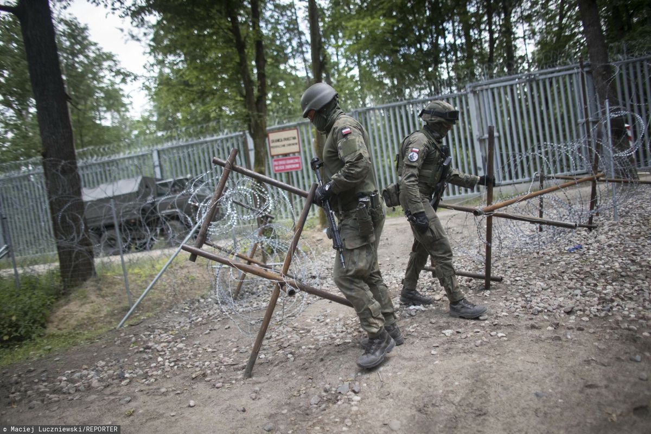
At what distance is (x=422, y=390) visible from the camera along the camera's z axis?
285 cm

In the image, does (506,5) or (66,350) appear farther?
(506,5)

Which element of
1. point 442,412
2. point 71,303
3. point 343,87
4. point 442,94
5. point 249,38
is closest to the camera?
point 442,412

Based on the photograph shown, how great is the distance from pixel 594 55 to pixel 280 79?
31.7ft

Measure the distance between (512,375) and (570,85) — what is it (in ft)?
30.0

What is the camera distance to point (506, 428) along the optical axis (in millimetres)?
2396

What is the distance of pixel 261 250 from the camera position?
252 inches

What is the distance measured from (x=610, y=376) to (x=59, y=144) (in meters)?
6.94

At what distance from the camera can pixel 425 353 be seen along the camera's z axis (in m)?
3.35

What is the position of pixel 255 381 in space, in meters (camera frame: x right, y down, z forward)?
(-0.55, 1.29, 3.52)

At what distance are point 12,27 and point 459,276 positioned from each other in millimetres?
9501

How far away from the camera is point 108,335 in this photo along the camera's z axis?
207 inches

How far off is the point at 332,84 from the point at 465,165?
25.1 ft

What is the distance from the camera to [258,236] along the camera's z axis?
4.56 metres

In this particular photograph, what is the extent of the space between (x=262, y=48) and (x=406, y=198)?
5953 millimetres

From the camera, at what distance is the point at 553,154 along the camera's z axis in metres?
10.5

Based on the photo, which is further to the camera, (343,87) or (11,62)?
(343,87)

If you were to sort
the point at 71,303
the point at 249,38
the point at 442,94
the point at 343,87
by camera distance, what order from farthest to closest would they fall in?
the point at 343,87 → the point at 442,94 → the point at 249,38 → the point at 71,303

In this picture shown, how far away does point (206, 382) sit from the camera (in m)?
3.70

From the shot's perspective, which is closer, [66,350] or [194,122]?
[66,350]

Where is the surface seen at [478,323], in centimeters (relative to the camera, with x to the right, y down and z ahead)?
(129, 89, 376)

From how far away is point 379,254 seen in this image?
282 inches

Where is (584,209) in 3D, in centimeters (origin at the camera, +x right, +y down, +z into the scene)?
(398, -11, 687)
